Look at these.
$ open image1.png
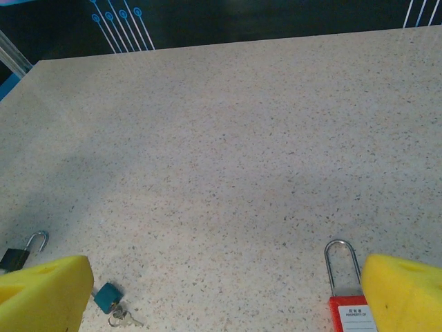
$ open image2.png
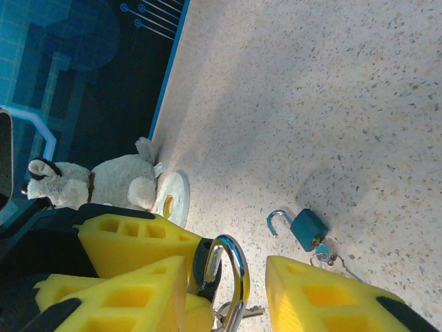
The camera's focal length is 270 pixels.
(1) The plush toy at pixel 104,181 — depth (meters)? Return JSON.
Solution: {"answer_m": 0.511}
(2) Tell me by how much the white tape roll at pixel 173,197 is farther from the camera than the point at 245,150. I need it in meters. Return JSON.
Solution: {"answer_m": 0.126}
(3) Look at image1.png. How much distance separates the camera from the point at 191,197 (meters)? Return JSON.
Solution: {"answer_m": 0.369}
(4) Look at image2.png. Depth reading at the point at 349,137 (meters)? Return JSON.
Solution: {"answer_m": 0.209}
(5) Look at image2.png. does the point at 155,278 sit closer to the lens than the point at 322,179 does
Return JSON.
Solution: {"answer": true}
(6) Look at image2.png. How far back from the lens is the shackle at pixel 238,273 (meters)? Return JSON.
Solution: {"answer_m": 0.091}
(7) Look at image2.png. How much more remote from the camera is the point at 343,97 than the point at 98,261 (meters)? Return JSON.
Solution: {"answer_m": 0.090}
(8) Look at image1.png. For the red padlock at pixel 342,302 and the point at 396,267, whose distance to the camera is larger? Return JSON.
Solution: {"answer": "red padlock at pixel 342,302"}
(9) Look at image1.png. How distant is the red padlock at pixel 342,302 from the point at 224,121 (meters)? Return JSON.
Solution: {"answer_m": 0.298}
